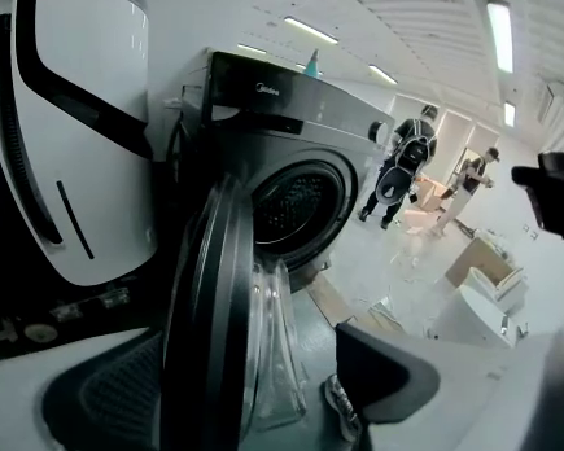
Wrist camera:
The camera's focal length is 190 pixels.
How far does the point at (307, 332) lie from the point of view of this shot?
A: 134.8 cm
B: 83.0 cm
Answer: B
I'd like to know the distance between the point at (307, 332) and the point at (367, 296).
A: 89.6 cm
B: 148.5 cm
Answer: A
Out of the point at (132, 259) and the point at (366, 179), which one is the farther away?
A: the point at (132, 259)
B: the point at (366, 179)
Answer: B
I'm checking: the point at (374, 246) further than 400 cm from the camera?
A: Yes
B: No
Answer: B
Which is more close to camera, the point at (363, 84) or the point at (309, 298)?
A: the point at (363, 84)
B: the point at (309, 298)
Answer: B
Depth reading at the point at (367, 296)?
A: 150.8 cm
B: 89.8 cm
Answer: A
